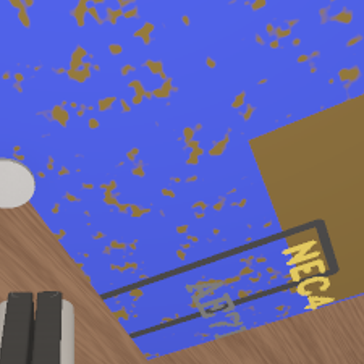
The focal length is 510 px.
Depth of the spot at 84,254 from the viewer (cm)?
about 20.7 cm
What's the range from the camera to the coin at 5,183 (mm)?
about 177 mm
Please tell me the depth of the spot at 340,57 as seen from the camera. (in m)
about 0.172 m
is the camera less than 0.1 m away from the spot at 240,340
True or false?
false
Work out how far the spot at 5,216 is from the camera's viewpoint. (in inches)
about 7.4 in
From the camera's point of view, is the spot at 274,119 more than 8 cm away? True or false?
true
